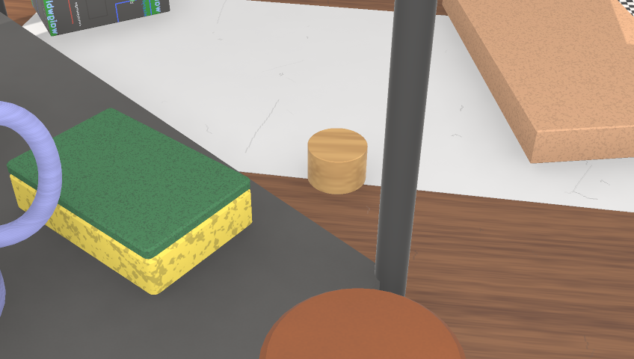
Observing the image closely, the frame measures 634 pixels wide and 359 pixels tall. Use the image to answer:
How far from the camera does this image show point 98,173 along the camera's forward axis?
380mm

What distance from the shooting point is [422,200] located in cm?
43.8

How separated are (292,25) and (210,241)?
283mm

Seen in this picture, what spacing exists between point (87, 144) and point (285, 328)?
0.22m

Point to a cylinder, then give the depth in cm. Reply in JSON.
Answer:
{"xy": [336, 161], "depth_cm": 42.8}

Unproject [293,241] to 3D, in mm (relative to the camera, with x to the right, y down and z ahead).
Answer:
(-12, 31, 385)

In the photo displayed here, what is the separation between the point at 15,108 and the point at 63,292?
89 mm

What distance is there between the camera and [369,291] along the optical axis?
0.745 ft

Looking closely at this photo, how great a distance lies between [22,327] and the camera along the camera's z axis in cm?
34.0

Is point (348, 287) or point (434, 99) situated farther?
point (434, 99)

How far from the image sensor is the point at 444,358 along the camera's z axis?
8.18 inches

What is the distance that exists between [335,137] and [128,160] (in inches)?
4.70

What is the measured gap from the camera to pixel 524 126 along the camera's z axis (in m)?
0.47

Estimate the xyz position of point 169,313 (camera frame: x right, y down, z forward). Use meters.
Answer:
(-0.065, 0.059, 0.347)

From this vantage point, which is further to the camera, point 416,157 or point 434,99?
point 434,99

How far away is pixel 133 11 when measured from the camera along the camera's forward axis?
610 millimetres

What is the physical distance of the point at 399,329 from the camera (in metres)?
0.22
